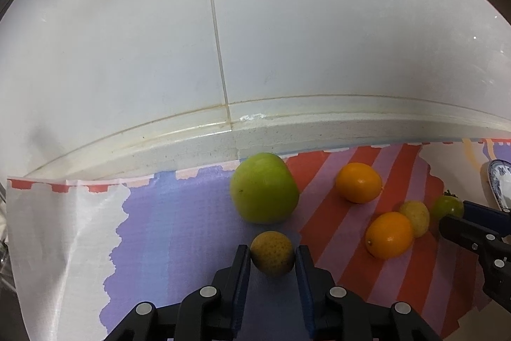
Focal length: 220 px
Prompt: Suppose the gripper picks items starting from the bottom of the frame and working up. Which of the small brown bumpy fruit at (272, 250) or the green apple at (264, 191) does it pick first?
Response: The small brown bumpy fruit.

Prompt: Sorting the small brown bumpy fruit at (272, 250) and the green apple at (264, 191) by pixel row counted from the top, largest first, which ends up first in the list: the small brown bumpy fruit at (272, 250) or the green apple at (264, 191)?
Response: The small brown bumpy fruit.

